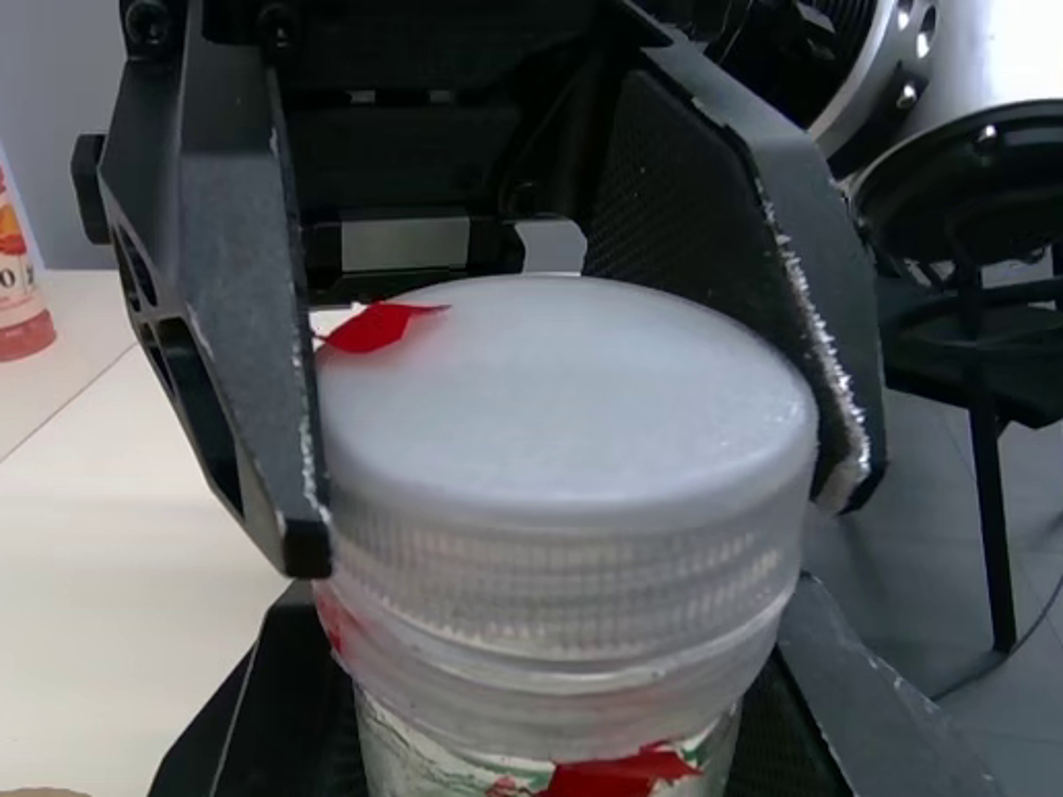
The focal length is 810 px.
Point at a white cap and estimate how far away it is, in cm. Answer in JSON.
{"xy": [569, 464], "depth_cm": 5.2}
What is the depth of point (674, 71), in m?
0.088
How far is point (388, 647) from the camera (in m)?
0.058
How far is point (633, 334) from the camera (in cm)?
6.2
